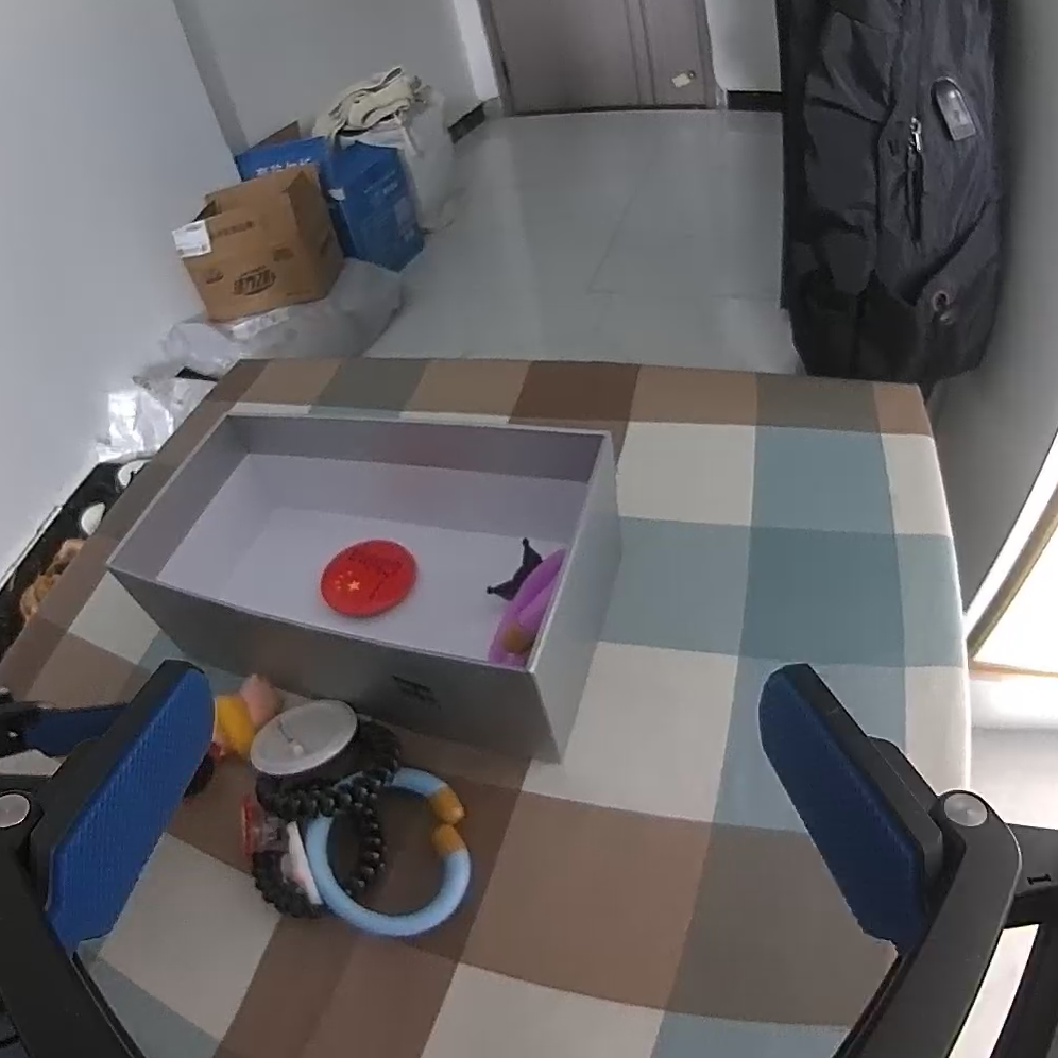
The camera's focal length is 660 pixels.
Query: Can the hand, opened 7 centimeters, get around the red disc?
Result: yes
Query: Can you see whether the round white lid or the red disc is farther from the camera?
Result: the red disc
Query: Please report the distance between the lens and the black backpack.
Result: approximately 33.3 centimeters
